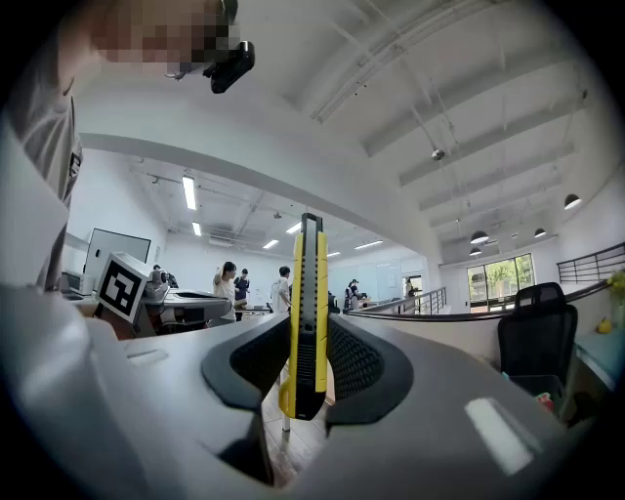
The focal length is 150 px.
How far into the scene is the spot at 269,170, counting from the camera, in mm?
1187 millimetres

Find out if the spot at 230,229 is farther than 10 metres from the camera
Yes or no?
No

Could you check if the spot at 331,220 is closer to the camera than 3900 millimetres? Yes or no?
No

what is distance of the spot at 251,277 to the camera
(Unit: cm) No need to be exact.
630 centimetres

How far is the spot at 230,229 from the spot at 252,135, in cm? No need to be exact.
531 centimetres

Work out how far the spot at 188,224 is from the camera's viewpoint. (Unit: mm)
4835 millimetres

